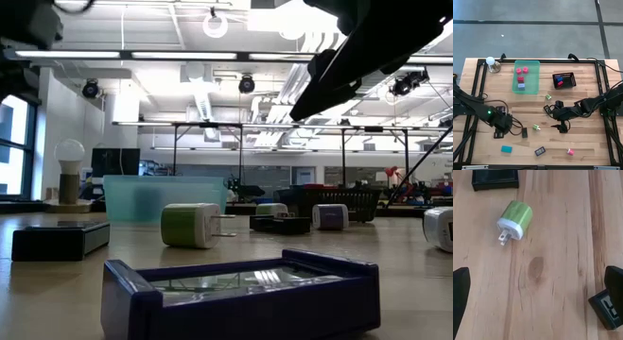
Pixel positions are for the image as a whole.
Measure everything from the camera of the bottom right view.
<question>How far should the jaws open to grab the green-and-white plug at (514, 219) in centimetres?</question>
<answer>It's about 3.2 cm across.</answer>
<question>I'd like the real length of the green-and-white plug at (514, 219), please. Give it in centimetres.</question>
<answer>Maybe 5.5 cm.</answer>
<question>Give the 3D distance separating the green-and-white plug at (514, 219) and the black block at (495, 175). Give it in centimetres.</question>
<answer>They're about 8.2 cm apart.</answer>
